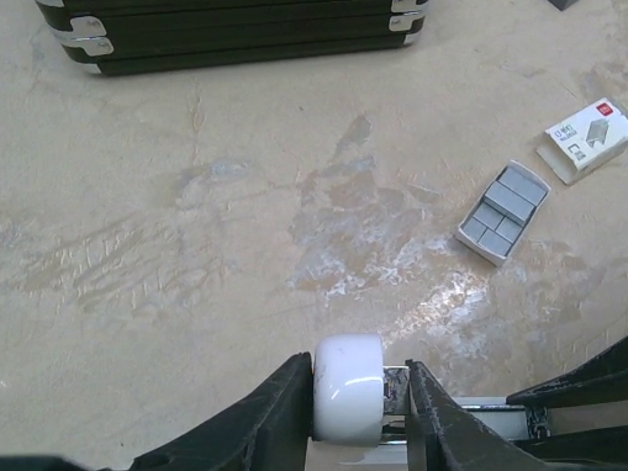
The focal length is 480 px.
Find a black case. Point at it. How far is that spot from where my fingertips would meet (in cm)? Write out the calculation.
Where the fingertips would meet: pixel (358, 373), depth ~ 14.8 cm
Black case: pixel (121, 33), depth ~ 24.8 cm
Ahead = object depth - fingertip depth = 24.8 - 14.8 = 10.0 cm
Right of the fingertips ~ -12.9 cm
Down from the fingertips ~ -16.0 cm
Straight-line distance = sqrt(ahead**2 + right**2 + down**2) = sqrt(10.0**2 + (-12.9)**2 + (-16.0)**2) = 22.9 cm
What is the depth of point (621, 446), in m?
0.17
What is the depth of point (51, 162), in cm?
25.1
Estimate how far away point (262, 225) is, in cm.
25.4
